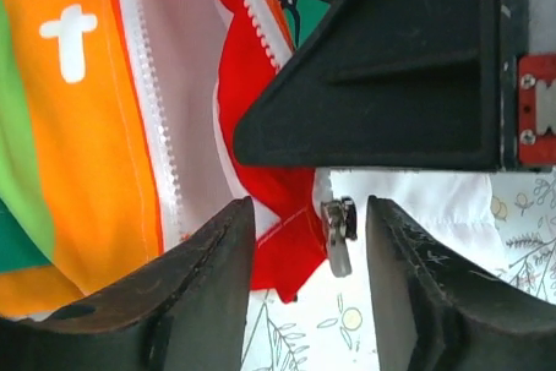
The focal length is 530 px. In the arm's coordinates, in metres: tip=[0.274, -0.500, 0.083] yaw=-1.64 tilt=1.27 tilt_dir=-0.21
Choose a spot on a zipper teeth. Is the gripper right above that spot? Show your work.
Zipper teeth: pixel (148, 94)
Where the gripper would land: (242, 247)
Gap right in the picture ≈ -0.044 m
Gap up in the picture ≈ 0.051 m
Picture right, in the arm's axes = (cos(yaw), sin(yaw)) = (cos(-1.64), sin(-1.64)) = (-0.069, -0.998)
Picture up, in the arm's axes = (-sin(yaw), cos(yaw)) = (0.998, -0.069)
Move = gap right × picture right + gap up × picture up = -0.044 × (-0.069, -0.998) + 0.051 × (0.998, -0.069) = (0.054, 0.040) m
Target = tip + move = (0.274, -0.500) + (0.054, 0.040) = (0.328, -0.460) m
Length of the move = √(0.054² + 0.040²) = 0.067 m
Lined up (within 0.02 m)? 0.067 ≥ 0.02, so no
